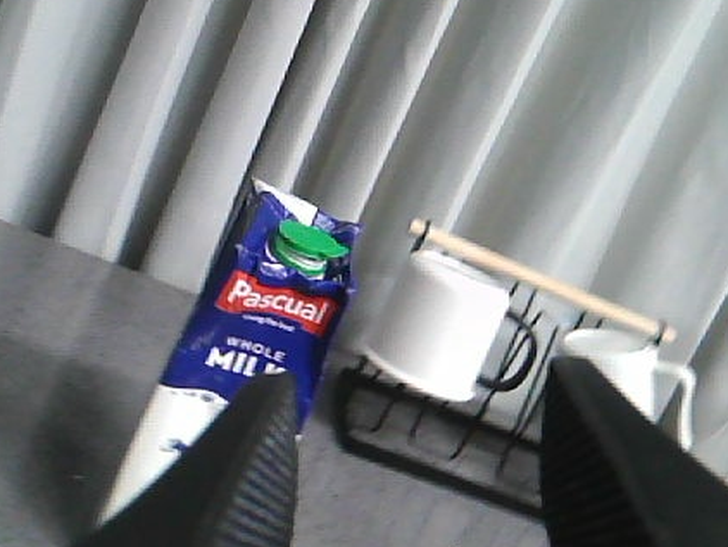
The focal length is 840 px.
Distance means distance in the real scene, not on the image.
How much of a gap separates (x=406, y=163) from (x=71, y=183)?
32.1 centimetres

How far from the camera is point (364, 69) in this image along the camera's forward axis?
804 millimetres

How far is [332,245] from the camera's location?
41.2 cm

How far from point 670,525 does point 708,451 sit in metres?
0.951

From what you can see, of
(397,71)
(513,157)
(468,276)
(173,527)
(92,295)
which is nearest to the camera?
(173,527)

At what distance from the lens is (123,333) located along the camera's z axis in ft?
2.267

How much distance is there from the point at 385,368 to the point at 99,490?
21.7 centimetres

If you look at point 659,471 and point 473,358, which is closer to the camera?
point 659,471

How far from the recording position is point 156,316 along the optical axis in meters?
0.744

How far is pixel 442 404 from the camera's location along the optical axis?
0.799m

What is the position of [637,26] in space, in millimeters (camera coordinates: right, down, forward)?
(262, -236, 781)

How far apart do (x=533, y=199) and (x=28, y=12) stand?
48.6 centimetres

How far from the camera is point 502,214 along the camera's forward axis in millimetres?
855

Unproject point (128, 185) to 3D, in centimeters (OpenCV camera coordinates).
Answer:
(-21.3, -8.1, 79.0)

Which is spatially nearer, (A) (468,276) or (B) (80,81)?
(A) (468,276)

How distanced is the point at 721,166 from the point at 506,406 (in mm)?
333

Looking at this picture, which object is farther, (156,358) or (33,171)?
(33,171)

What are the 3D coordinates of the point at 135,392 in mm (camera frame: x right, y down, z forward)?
(-158, 82, 617)

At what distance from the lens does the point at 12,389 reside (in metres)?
0.558

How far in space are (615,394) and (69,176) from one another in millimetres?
798

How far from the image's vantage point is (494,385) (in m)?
0.670

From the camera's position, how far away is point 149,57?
75.3cm

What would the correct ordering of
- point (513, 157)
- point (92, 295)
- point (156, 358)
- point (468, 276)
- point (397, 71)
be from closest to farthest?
point (468, 276) → point (156, 358) → point (92, 295) → point (397, 71) → point (513, 157)
